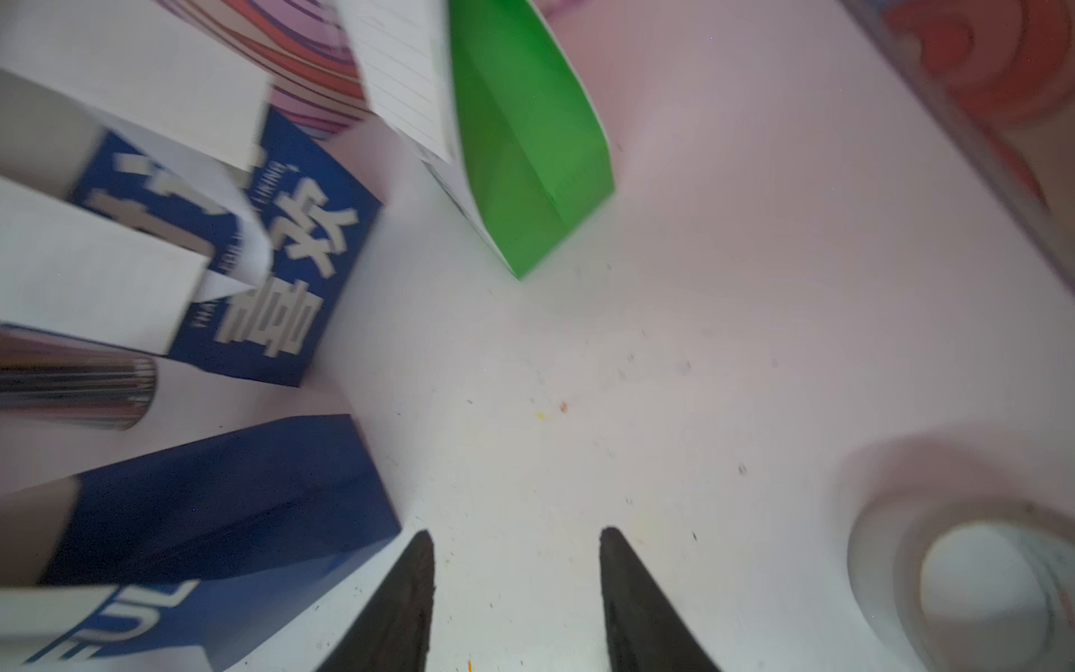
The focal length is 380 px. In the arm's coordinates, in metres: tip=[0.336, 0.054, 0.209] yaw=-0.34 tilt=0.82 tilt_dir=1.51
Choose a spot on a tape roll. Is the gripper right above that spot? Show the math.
Tape roll: at (961, 572)
Spot straight below the gripper: (597, 497)
Offset right in the picture ≈ 0.187 m
Offset up in the picture ≈ -0.027 m
Picture right, in the arm's axes = (cos(yaw), sin(yaw)) = (cos(-0.34), sin(-0.34)) = (0.943, -0.333)
Picture up, in the arm's axes = (-sin(yaw), cos(yaw)) = (0.333, 0.943)
Move = offset right × picture right + offset up × picture up = 0.187 × (0.943, -0.333) + (-0.027) × (0.333, 0.943) = (0.167, -0.088) m
Target = tip + move = (0.336, 0.054) + (0.167, -0.088) = (0.503, -0.034) m
Distance to move = √(0.167² + (-0.088)²) = 0.189 m
Lined up (within 0.02 m)? 0.189 ≥ 0.02, so no
